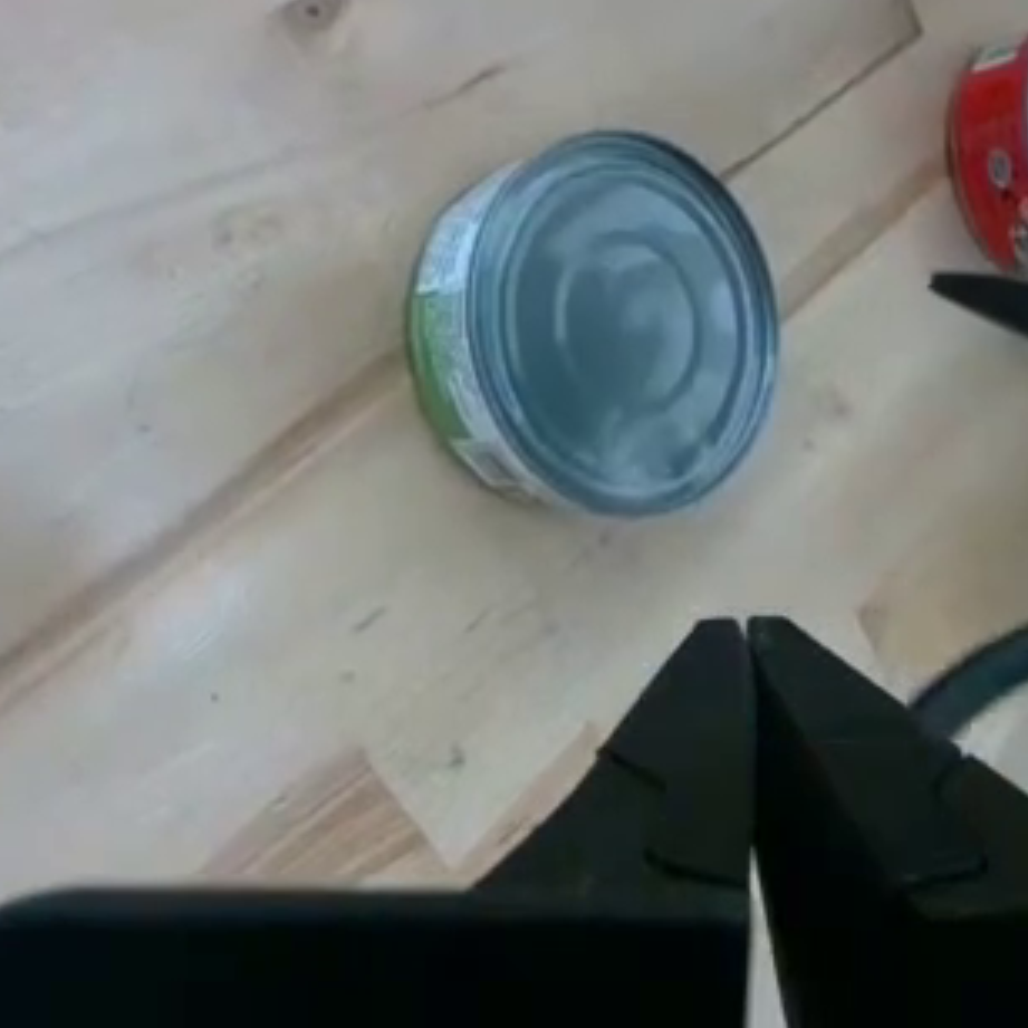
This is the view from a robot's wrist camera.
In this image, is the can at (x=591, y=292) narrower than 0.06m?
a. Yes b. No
b
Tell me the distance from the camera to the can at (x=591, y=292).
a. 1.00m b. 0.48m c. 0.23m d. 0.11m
c
